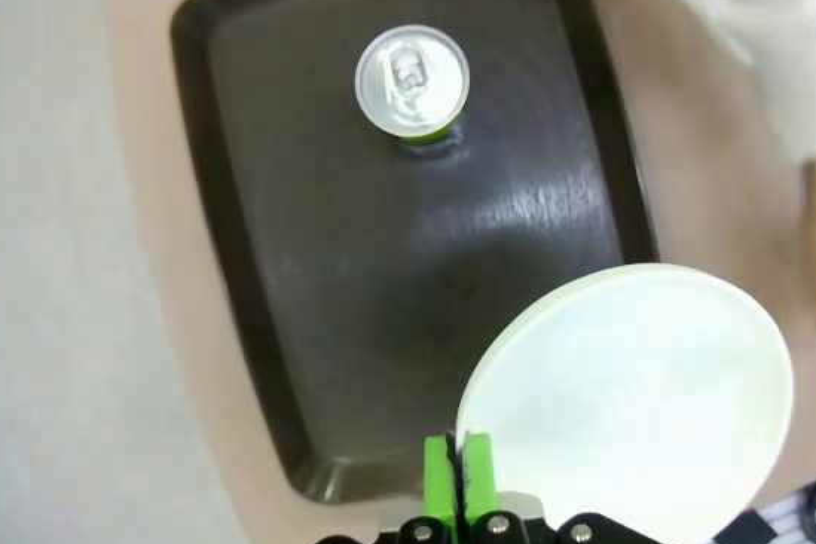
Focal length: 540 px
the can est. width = 2.0 in
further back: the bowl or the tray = the tray
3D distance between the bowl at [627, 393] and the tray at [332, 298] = 9.8 in
